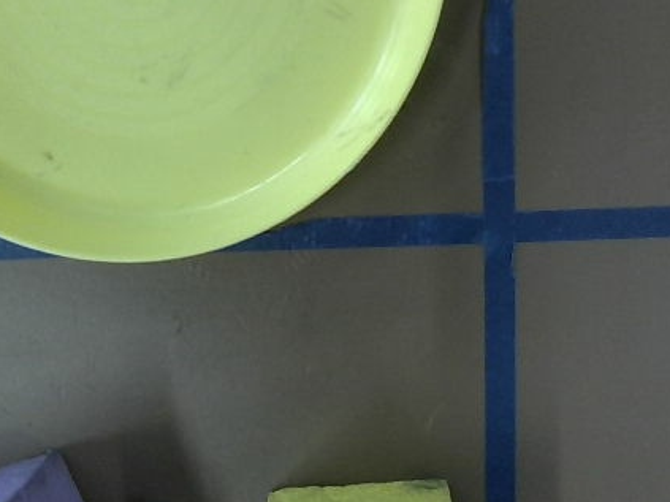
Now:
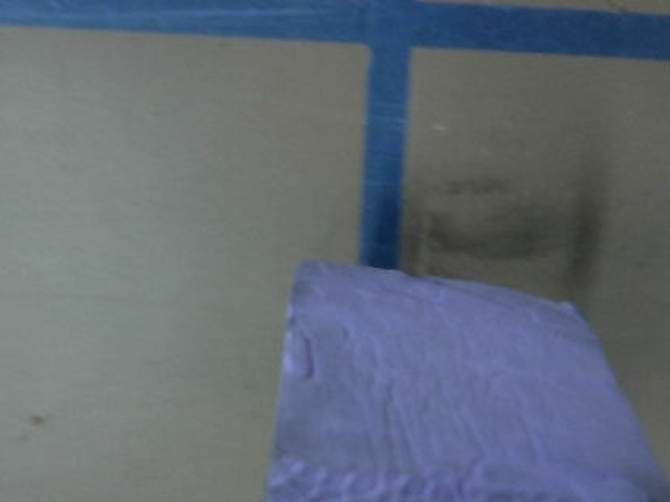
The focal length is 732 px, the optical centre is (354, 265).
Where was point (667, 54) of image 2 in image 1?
out of view
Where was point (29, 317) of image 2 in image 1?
out of view
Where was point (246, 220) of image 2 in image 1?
out of view
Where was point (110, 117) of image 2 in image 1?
out of view
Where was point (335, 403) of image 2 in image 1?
out of view
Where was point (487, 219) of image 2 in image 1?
out of view
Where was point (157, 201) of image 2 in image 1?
out of view
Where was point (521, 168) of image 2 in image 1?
out of view
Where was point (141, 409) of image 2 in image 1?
out of view
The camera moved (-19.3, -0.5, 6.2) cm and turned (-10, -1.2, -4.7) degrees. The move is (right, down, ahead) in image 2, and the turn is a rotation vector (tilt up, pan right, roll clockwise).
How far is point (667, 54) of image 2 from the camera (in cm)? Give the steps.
Match in image 1: out of view, so can't triangulate
Depth by eye: about 16.7 cm
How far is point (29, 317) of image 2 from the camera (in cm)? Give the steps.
Match in image 1: out of view, so can't triangulate
Depth by eye: about 19.4 cm
